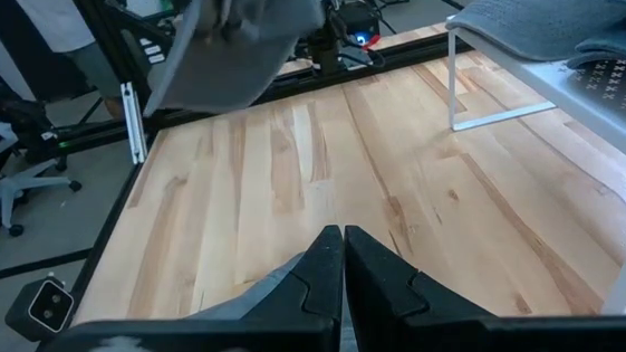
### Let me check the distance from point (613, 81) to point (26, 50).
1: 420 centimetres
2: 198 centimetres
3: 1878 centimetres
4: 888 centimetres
1

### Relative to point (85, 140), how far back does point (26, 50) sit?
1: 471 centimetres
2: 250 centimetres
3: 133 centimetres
2

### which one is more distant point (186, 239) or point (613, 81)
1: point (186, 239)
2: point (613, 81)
1

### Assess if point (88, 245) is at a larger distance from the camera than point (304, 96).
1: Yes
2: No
1

